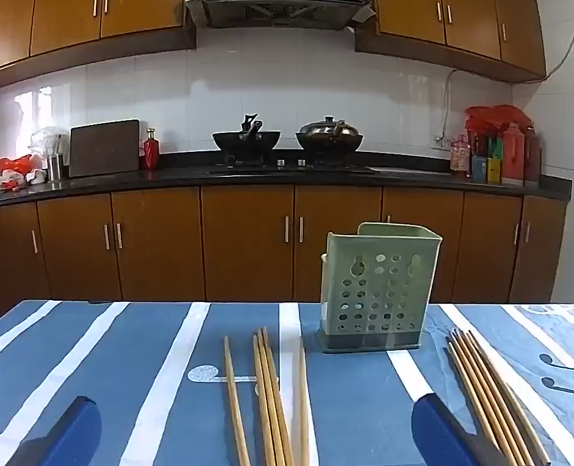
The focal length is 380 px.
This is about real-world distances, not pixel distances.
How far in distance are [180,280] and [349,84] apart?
142.5 centimetres

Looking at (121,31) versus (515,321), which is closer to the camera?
(515,321)

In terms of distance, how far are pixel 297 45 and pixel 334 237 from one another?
6.240 feet

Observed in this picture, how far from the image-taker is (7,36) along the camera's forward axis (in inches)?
54.78

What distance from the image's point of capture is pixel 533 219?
1.68m

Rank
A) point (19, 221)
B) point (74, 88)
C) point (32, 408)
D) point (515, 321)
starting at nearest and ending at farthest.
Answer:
point (32, 408) → point (515, 321) → point (19, 221) → point (74, 88)

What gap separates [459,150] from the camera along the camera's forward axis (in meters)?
2.07

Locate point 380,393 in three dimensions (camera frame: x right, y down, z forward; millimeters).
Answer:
(99, 160, 350)

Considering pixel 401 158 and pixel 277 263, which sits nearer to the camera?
pixel 277 263

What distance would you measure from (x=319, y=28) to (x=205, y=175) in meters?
1.16

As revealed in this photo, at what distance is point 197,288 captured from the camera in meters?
1.58

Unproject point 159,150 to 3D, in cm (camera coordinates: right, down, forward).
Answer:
(-68.6, -46.9, 195.2)

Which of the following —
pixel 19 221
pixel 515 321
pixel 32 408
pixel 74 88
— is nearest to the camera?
pixel 32 408

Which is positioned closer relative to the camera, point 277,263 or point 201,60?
point 277,263

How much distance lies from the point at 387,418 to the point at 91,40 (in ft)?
6.33

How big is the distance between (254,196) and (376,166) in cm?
92.9

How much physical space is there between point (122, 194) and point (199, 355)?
1235mm

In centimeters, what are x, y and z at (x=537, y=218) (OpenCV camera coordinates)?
(133.7, -13.8, 168.4)

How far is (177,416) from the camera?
30.2cm

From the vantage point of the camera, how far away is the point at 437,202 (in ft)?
5.31

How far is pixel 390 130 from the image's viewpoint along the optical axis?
2104 mm

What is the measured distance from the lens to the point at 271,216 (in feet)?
5.10

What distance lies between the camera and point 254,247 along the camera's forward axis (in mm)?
1573
